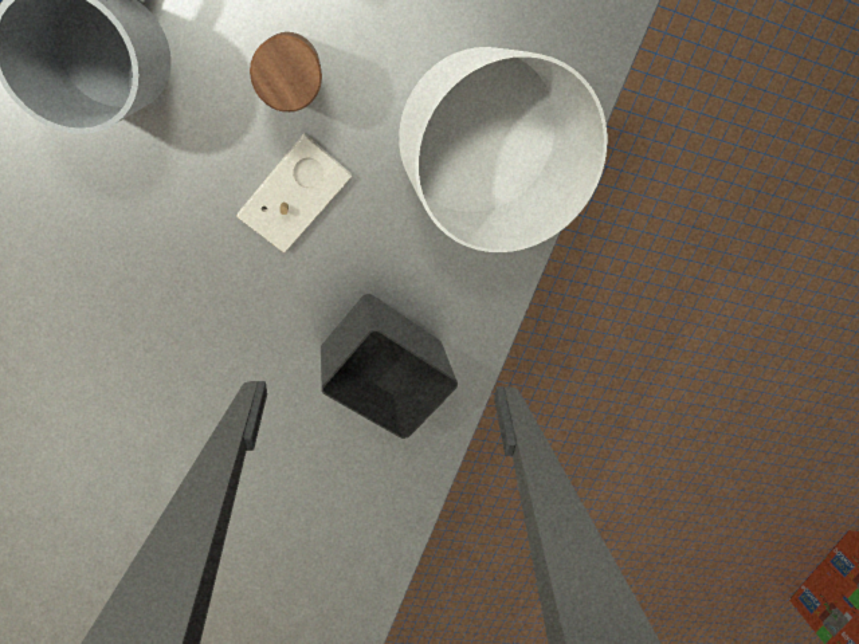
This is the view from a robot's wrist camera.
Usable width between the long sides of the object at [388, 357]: 0.066 m
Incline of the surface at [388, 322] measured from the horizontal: 90 deg
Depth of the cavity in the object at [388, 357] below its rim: 0.059 m
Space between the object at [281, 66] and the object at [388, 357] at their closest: 0.159 m
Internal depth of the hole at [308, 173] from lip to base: 0.004 m
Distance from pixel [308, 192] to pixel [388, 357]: 0.163 m
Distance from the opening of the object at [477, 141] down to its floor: 0.077 m
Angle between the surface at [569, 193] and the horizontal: 89 deg
